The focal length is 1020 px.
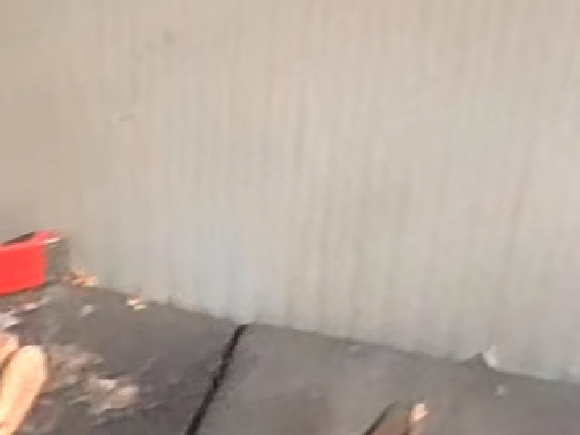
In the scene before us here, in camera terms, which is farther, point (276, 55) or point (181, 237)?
point (181, 237)

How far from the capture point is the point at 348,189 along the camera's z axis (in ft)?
3.967

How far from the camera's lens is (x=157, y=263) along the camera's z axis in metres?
1.335

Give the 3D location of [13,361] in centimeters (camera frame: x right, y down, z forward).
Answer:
(-29.9, 15.7, 108.2)

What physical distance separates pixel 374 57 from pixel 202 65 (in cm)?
19.2

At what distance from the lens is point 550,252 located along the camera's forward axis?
48.09 inches

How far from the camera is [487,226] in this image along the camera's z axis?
1.187 meters

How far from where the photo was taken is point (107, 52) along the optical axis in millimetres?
1189

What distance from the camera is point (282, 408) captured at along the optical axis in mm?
1096

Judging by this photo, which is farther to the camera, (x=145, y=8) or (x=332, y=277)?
(x=332, y=277)

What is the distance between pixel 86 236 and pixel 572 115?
617mm

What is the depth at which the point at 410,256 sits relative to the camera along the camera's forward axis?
1.228m

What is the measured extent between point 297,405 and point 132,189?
0.355 metres

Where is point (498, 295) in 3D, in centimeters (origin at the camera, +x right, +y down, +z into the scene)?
(24.1, 9.2, 125.7)

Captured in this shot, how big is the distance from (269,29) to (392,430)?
453 millimetres

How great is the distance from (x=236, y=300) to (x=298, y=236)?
148mm

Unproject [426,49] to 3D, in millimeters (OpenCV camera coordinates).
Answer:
(139, -176, 1101)

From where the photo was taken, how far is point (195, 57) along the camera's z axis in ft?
3.775

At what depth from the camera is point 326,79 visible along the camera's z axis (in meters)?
1.148

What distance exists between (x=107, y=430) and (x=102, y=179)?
348 millimetres
